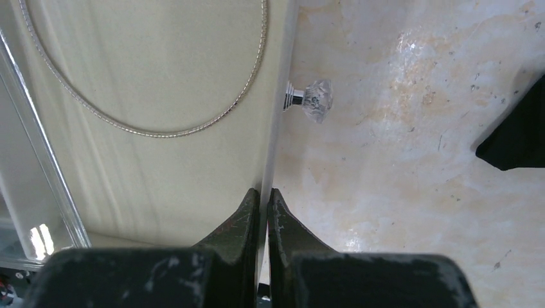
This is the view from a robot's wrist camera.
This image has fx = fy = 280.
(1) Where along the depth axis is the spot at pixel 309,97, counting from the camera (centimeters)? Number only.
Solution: 19.3
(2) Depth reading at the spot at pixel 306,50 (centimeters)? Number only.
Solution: 18.1
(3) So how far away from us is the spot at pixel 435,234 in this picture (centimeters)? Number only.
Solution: 22.4
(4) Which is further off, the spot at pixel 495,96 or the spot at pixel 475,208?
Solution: spot at pixel 475,208
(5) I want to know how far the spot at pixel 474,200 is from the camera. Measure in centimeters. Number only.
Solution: 20.5
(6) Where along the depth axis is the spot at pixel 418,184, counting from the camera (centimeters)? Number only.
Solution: 20.8
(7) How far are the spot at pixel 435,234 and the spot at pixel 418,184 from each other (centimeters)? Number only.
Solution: 5.1
